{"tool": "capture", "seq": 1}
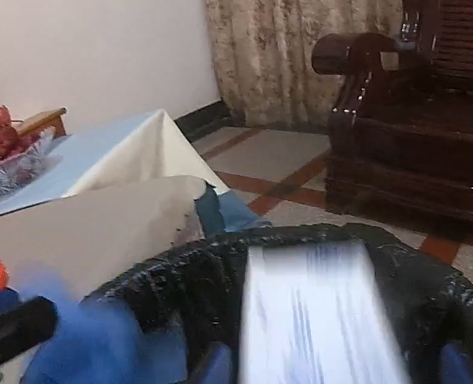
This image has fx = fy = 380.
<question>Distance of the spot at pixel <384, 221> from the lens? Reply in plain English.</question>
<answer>The spot at pixel <384, 221> sits about 1.21 metres away.</answer>
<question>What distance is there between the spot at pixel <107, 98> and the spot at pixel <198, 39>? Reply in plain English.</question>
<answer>It comes to 0.84 metres.</answer>
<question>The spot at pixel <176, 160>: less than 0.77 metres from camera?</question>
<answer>nope</answer>
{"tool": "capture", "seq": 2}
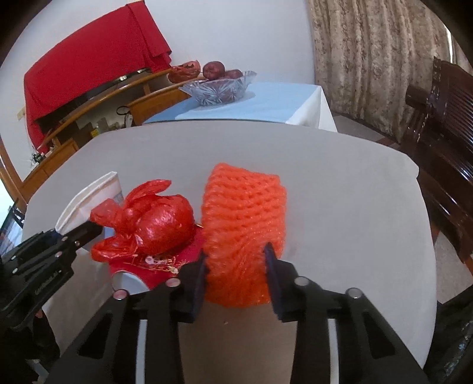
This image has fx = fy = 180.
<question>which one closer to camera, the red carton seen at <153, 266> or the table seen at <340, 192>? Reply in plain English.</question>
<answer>The red carton is the nearer one.</answer>
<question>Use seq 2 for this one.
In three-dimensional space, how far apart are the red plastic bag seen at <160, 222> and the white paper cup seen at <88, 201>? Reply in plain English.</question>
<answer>Looks like 0.09 metres.</answer>
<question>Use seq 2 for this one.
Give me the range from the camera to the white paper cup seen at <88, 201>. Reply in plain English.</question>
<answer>Roughly 0.13 metres from the viewpoint.</answer>
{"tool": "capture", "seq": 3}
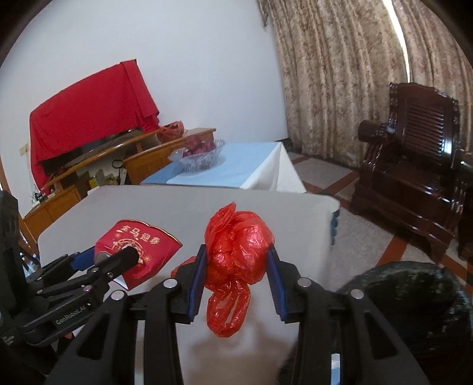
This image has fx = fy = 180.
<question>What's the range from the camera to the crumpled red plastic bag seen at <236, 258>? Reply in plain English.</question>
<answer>About 0.11 metres from the camera.</answer>
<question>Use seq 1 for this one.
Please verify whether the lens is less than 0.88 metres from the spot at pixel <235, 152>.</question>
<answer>nope</answer>
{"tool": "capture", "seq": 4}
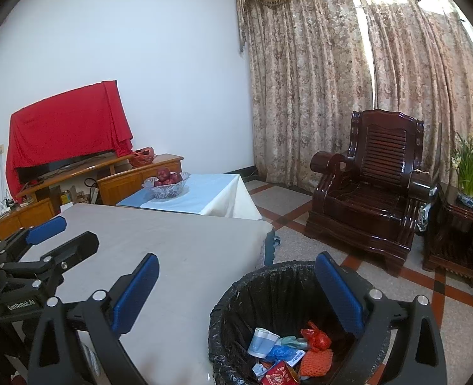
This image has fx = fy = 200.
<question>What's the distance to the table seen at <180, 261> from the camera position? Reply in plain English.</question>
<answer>About 0.51 metres.</answer>
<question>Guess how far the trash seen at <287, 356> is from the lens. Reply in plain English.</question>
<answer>Around 0.35 metres.</answer>
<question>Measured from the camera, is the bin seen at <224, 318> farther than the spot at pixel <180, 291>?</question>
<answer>nope</answer>
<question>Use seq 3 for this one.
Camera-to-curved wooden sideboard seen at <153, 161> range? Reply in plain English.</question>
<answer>It's about 1.32 metres away.</answer>
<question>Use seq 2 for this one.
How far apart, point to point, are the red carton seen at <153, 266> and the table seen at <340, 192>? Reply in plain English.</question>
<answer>roughly 0.19 metres</answer>
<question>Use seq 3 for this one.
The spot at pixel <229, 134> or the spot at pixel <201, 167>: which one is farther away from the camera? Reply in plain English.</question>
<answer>the spot at pixel <229, 134></answer>
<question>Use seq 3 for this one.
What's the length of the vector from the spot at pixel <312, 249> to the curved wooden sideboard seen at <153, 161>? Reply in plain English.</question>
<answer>I get 1.36 metres.</answer>
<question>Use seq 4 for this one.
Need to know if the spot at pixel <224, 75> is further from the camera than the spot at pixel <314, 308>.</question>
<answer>yep</answer>
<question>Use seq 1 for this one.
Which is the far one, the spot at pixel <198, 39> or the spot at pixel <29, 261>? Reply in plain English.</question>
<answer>The spot at pixel <198, 39> is the farther one.</answer>
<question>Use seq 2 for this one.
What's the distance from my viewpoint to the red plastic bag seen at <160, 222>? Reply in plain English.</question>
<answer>Maybe 0.12 metres.</answer>
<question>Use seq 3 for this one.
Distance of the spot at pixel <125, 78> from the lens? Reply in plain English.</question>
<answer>Roughly 1.00 metres from the viewpoint.</answer>
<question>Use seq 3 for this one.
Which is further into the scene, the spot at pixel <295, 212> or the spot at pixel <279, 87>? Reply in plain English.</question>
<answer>Farther: the spot at pixel <279, 87></answer>
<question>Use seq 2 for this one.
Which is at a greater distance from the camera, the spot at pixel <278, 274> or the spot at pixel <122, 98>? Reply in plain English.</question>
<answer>The spot at pixel <122, 98>, I'd say.</answer>
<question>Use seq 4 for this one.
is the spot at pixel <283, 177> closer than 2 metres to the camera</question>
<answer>nope</answer>
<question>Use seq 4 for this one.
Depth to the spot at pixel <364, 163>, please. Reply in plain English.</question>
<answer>I'd estimate 1.43 metres.</answer>
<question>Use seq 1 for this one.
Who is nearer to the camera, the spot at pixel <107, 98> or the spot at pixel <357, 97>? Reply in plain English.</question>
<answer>Should be the spot at pixel <357, 97>.</answer>
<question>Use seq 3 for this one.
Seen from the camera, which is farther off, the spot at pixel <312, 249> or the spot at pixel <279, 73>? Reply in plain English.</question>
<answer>The spot at pixel <279, 73> is the farther one.</answer>
